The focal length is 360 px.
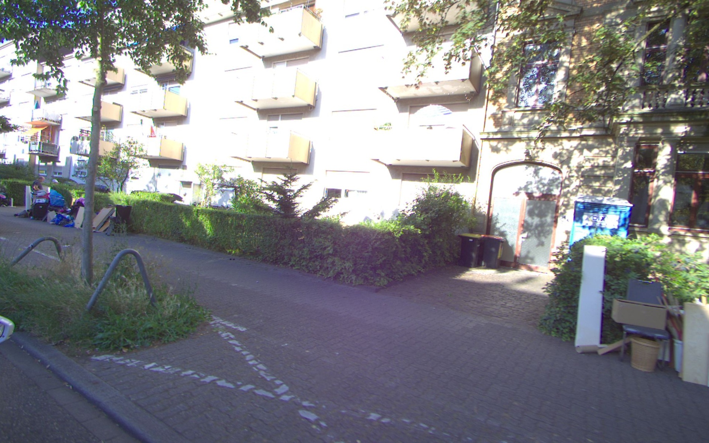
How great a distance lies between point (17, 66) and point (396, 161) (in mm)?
11329

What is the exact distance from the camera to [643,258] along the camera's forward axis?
4987 millimetres

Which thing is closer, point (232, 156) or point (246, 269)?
point (246, 269)

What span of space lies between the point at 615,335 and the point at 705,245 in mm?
6746

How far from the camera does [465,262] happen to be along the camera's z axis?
1215cm

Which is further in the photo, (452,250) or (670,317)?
(452,250)

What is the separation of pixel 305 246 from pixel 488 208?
25.7 ft

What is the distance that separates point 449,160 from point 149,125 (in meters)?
22.3

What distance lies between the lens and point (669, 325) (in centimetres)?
474

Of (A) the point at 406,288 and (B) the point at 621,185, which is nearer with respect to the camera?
(A) the point at 406,288

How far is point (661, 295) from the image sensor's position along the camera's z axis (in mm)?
4734

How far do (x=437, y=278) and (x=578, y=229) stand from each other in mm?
3644

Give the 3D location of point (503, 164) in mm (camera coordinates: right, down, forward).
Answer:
(5314, -2312, 13097)

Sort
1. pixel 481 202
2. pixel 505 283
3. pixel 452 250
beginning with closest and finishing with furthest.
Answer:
pixel 505 283
pixel 452 250
pixel 481 202

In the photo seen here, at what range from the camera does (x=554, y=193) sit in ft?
40.9

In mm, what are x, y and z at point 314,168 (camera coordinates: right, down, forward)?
(-1993, -2903, 17618)

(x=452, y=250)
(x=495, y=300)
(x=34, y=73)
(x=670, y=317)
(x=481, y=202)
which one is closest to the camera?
(x=670, y=317)

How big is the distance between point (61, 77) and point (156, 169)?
2158cm

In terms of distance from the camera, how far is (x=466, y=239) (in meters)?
12.1

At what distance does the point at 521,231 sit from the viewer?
12.9 metres

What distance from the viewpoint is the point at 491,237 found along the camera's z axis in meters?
12.4

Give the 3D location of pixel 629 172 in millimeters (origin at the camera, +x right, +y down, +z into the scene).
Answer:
(7553, -1567, 10072)

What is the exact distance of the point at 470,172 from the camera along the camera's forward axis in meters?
13.7
